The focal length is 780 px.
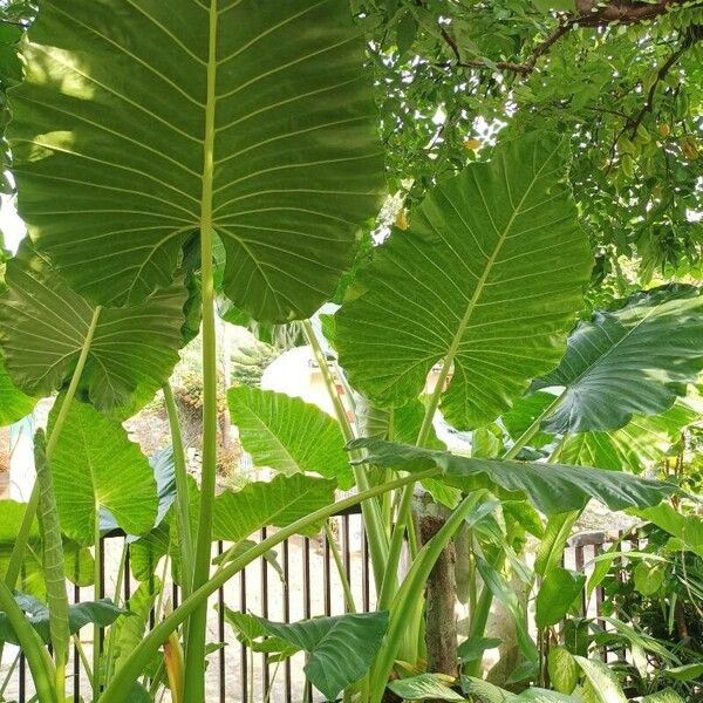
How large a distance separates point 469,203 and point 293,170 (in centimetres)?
38

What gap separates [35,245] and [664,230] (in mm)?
1417

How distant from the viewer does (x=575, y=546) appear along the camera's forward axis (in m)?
2.79

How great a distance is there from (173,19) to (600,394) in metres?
0.99

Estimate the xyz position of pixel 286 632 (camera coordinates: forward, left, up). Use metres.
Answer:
(1.35, 0.11, -0.48)

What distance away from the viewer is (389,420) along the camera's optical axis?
2.02 meters

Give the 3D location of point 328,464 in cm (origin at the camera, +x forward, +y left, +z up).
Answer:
(208, 6, -30)

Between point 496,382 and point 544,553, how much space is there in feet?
2.76

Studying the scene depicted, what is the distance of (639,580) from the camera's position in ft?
7.81

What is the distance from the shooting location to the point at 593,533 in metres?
2.84

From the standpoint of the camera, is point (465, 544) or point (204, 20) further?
point (465, 544)

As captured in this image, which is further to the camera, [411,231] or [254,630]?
[254,630]

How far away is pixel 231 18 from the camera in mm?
857

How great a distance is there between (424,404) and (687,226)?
2.53ft

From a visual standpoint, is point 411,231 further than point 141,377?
No

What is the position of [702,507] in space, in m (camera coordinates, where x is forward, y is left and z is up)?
(2.83, -1.27, -0.56)

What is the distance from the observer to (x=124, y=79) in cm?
91

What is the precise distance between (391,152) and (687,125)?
76 centimetres

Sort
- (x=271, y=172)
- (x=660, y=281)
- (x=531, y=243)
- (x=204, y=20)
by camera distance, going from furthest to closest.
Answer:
(x=660, y=281)
(x=531, y=243)
(x=271, y=172)
(x=204, y=20)

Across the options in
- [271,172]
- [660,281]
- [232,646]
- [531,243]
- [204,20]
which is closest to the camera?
[204,20]

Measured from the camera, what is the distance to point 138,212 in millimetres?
1076

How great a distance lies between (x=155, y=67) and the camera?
2.96 feet

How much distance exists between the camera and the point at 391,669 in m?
1.74
